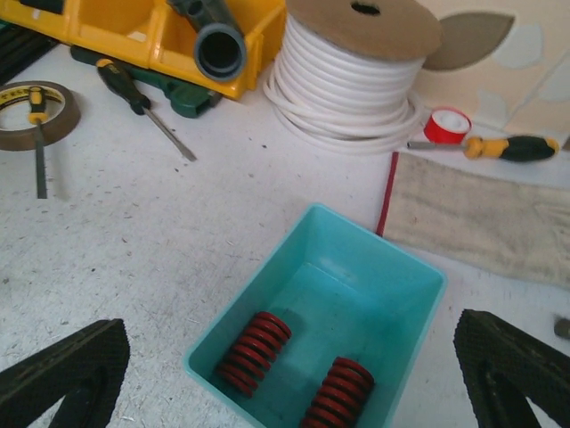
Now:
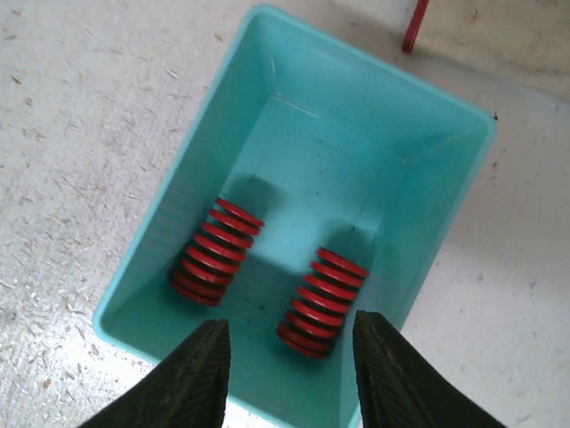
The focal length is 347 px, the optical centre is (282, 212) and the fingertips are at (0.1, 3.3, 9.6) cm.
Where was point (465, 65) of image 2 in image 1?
[415, 245]
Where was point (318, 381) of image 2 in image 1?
out of view
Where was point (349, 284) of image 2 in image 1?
[362, 385]
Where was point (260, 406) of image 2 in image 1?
out of view
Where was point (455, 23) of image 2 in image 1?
[405, 223]
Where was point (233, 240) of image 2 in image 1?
[270, 339]
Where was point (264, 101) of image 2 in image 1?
[301, 263]
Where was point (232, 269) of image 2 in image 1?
[265, 364]
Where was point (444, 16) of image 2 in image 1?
[398, 220]
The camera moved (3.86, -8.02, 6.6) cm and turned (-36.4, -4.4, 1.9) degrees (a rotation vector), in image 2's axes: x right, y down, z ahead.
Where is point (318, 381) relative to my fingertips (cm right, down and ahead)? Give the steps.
Same point in image 1: out of view, so can't triangulate
Depth by eye ≈ 16.9 cm
Right of the camera = (x - centre x) · depth / focal length = (318 - 282) · 16.9 / 347 = 1.8 cm
Down from the camera = (y - centre y) · depth / focal length = (381 - 212) · 16.9 / 347 = 8.2 cm
Offset = (right, down, depth) - fingertips = (1.8, 8.2, 16.9) - (0.1, 3.3, 9.6) = (1.7, 4.9, 7.3) cm
Between the fingers? no
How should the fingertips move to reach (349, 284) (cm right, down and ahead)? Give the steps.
Same point in image 1: (362, 385)
Lens distortion: small
Without the rotation = (362, 385) rotated by (36.4, 4.4, -1.9) degrees = (384, 149)
Shift in y = 149 - 284 = -135 px
Pixels from centre = 149 - 212 = -63 px
Depth = (focal length · move down - pixels from centre · move ahead) / shift = (347 · (-8.02) - (-63) · 6.6) / (-135) = (-2782.94 - (-415.8)) / (-135) = -2367.14 / (-135) = 17.5 cm
Right of the camera = (x - centre x) · depth / focal length = (349 - 282) · 17.5 / 347 = 3.4 cm
Down from the camera = (y - centre y) · depth / focal length = (284 - 212) · 17.5 / 347 = 3.6 cm
Offset = (right, down, depth) - fingertips = (3.4, 3.6, 17.5) - (0.1, 3.3, 9.6) = (3.3, 0.3, 7.9) cm
Between the fingers? no
